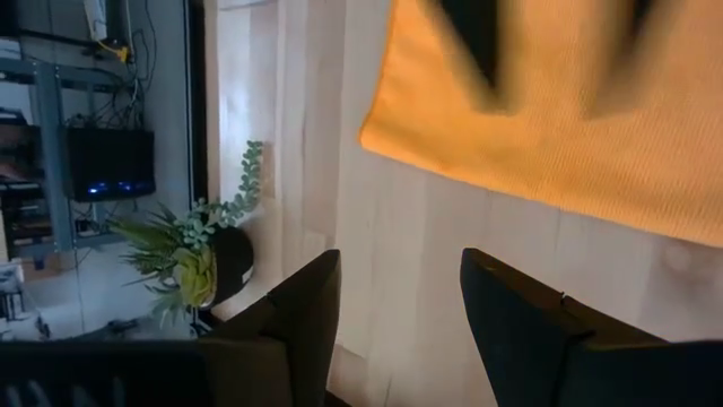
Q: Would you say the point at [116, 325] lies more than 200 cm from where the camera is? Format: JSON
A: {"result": true}
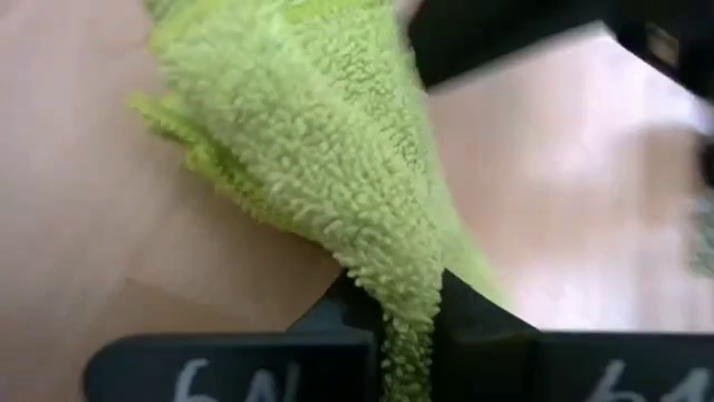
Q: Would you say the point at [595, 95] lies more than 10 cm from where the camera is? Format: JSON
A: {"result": true}
